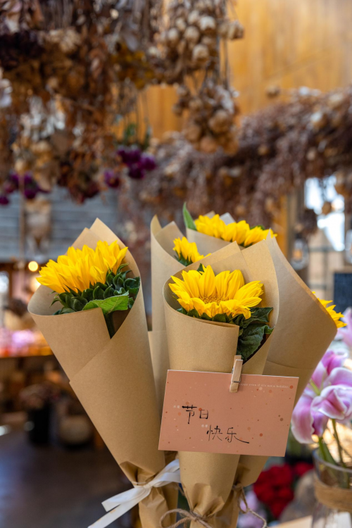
The range from the camera to the pink card is 70.5 cm.
The wooden clothespin lies at roughly 68.6 cm from the camera.
The point at (x=181, y=424) and the wooden clothespin seen at (x=236, y=374) sit about 7.7 cm from each other.
The brown paper cone wrap seen at (x=291, y=341) sits 76.6 cm from the camera.
The camera sees the point at (x=83, y=272) at a depth of 72.3 cm.
